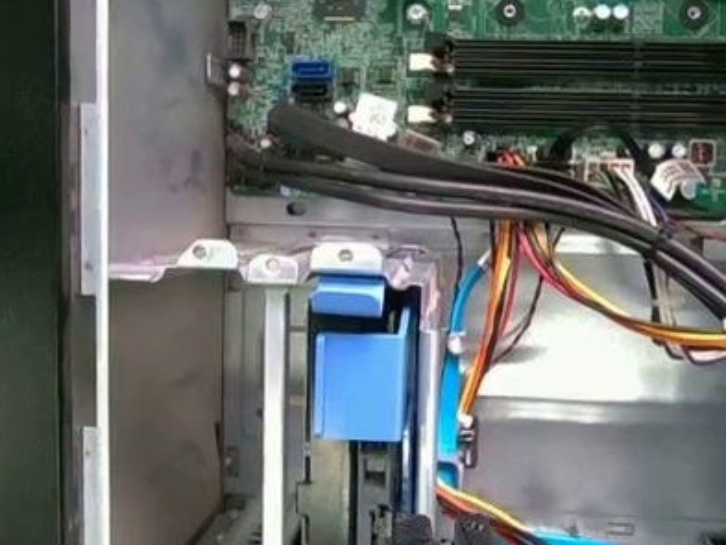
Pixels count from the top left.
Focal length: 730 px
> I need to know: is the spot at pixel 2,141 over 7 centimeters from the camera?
yes
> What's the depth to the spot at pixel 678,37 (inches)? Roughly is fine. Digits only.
12
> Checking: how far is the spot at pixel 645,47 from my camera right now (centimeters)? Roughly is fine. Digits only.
29
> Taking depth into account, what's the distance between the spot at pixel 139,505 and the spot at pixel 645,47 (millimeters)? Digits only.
258
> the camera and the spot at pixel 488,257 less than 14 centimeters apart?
no
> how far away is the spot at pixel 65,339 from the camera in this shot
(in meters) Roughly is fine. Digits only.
0.17
